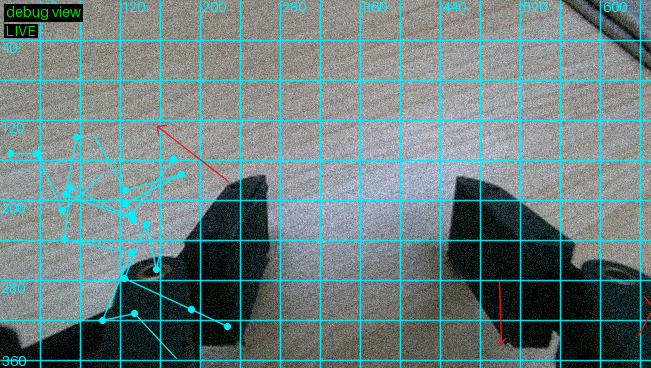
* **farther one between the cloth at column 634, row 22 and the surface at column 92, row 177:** the cloth at column 634, row 22
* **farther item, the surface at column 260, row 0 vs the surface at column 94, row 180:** the surface at column 260, row 0
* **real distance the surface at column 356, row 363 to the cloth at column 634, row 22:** 187 millimetres
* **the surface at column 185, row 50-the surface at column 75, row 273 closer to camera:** the surface at column 75, row 273
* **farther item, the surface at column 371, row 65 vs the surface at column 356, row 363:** the surface at column 371, row 65
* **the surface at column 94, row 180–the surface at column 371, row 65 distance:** 110 millimetres
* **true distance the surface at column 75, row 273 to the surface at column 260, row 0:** 136 millimetres
